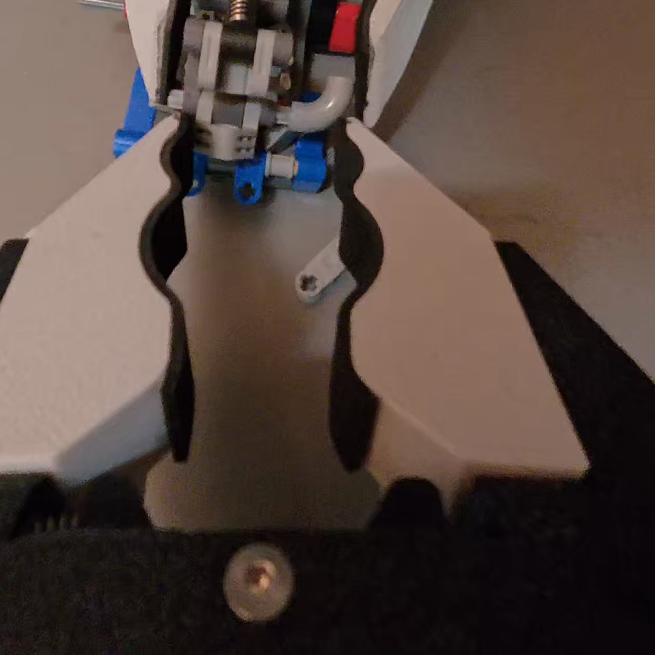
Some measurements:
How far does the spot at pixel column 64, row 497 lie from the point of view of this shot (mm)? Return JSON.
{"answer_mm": 67}
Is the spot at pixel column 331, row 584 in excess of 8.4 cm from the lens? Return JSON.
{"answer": false}
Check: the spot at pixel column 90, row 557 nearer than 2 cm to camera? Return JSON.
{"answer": false}
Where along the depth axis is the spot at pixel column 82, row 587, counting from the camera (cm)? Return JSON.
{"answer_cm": 5.5}
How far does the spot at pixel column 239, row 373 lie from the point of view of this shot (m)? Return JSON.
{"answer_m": 0.159}
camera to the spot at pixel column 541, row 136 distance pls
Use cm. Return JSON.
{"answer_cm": 17.2}
